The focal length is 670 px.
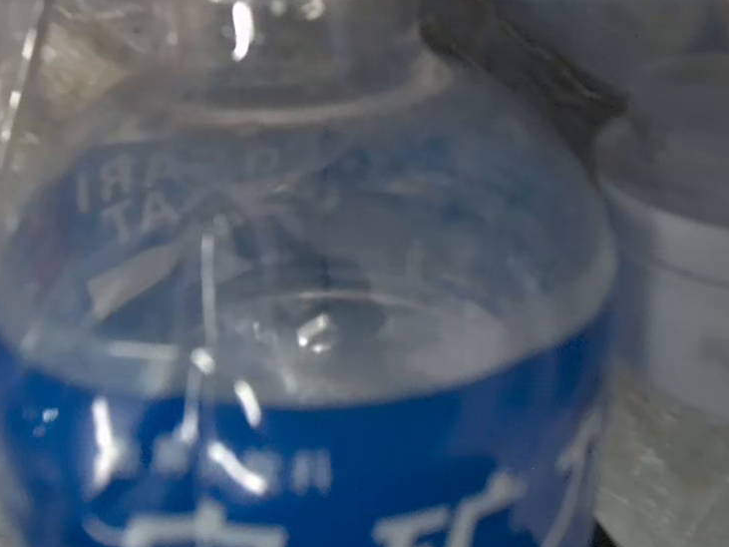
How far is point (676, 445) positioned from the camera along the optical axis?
0.134 meters

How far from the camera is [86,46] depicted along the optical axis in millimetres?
93

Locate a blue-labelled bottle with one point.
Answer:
[307,509]

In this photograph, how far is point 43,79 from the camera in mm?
95

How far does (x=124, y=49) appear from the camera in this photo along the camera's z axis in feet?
0.307

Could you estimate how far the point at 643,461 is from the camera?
0.136 m
